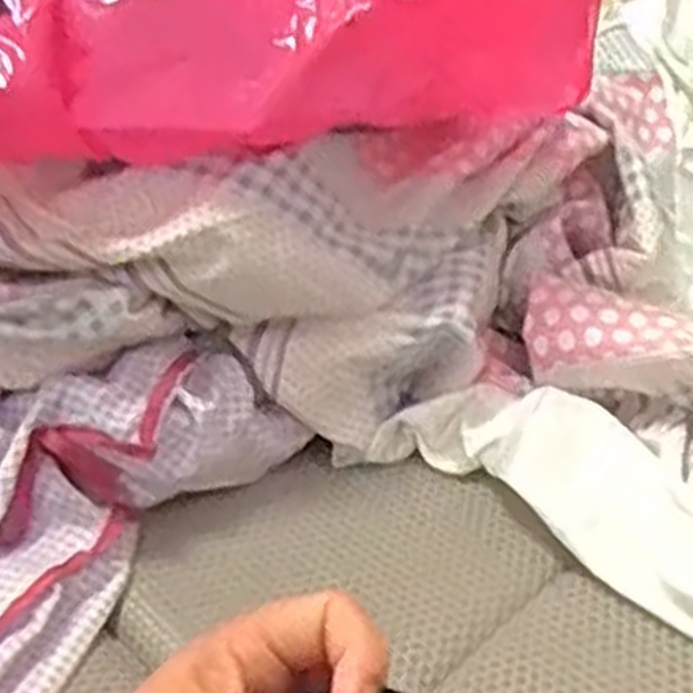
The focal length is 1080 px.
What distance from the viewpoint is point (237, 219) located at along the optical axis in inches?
19.31

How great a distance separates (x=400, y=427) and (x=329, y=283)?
97mm

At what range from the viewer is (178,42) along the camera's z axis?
0.473m

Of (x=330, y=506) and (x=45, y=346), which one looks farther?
(x=330, y=506)

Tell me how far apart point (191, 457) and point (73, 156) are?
0.508 feet

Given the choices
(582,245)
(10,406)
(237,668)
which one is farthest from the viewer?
(582,245)

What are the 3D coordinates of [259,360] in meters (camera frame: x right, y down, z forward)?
(-0.044, 0.007, 0.546)

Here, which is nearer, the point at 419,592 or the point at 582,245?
the point at 419,592

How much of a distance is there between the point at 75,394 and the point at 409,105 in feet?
0.692

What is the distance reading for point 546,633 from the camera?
0.502 meters

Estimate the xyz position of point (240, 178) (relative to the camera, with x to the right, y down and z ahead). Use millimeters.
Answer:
(-49, -78, 499)

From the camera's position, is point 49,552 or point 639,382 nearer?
point 49,552

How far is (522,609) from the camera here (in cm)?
51.1

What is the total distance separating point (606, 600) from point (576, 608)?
0.015 meters

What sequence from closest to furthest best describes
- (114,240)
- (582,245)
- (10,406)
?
(114,240) → (10,406) → (582,245)

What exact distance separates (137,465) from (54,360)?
0.218ft

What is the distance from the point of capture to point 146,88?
18.34 inches

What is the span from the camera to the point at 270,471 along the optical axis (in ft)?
1.901

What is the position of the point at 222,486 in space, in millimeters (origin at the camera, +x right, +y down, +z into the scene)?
(-64, 72, 562)

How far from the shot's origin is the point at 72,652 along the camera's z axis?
481 millimetres

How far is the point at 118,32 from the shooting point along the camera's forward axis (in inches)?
18.28

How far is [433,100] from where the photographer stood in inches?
20.46

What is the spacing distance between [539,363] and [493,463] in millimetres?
65
